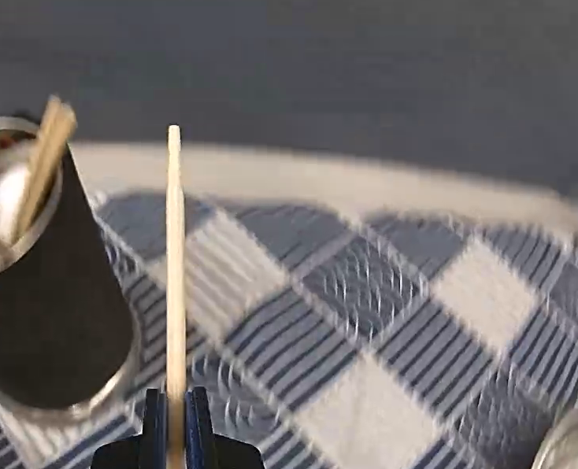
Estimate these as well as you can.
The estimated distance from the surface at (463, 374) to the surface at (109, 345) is 9 inches.
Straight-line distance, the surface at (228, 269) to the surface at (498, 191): 10 inches.
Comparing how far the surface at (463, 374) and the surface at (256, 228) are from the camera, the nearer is the surface at (463, 374).
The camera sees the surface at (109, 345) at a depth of 10 inches.
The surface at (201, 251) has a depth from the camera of 14 inches.
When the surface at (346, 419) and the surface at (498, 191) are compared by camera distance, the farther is the surface at (498, 191).
